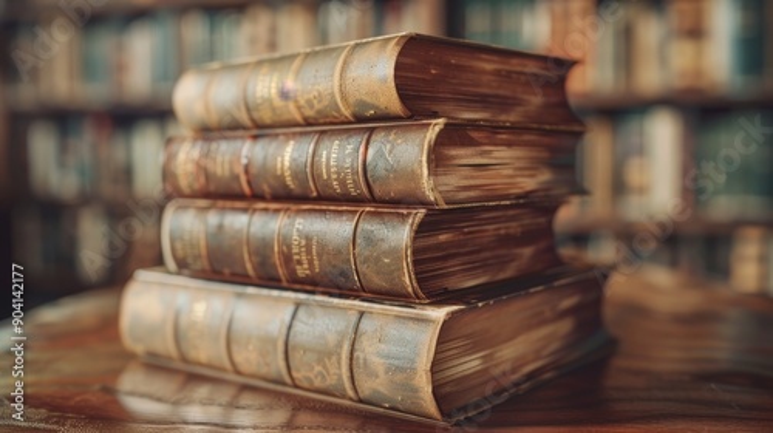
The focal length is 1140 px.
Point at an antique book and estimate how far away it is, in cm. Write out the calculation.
Position in the image: (370, 337)
Edge pixels: (119, 323), (602, 342)
Size in the image = √((602 - 119)² + (342 - 323)²) = 483 px
Actual size ≈ 30.3 cm
Depth = focal length · actual size / size in the image = 1140 · 30.3 / 483 = 71.5 cm
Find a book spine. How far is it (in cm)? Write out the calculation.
Position in the image: (286, 342)
Edge pixels: (122, 311), (429, 370)
Size in the image = √((429 - 122)² + (370 - 311)²) = 313 px
Actual size ≈ 19.5 cm
Depth = focal length · actual size / size in the image = 1140 · 19.5 / 313 = 71.0 cm
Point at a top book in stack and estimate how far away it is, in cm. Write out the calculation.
Position in the image: (377, 85)
Edge pixels: (173, 95), (563, 82)
Size in the image = √((563 - 173)² + (95 - 82)²) = 390 px
Actual size ≈ 24.6 cm
Depth = focal length · actual size / size in the image = 1140 · 24.6 / 390 = 71.9 cm
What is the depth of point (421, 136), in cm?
66.0
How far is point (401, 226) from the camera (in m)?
0.667
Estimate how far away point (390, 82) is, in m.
0.662
